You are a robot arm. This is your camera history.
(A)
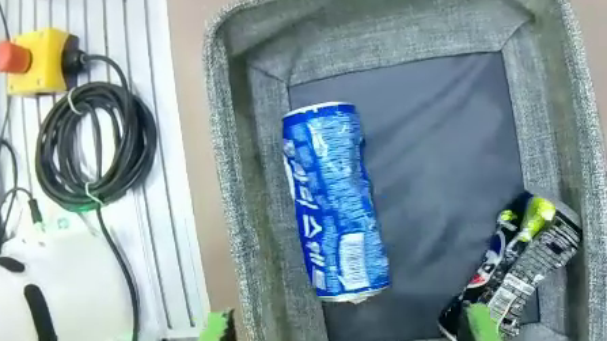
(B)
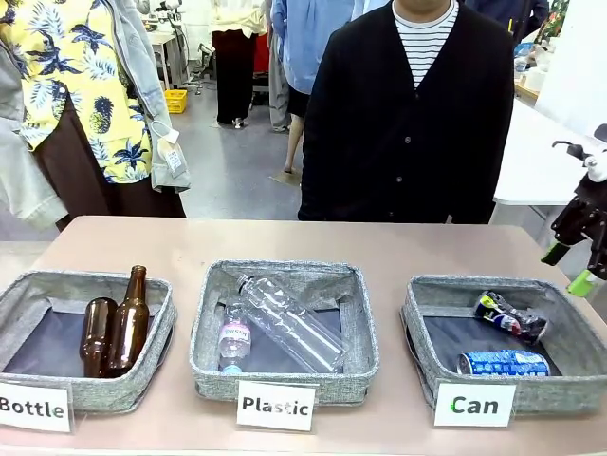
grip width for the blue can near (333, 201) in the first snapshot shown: 53 millimetres.
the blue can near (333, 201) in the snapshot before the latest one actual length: 132 millimetres.
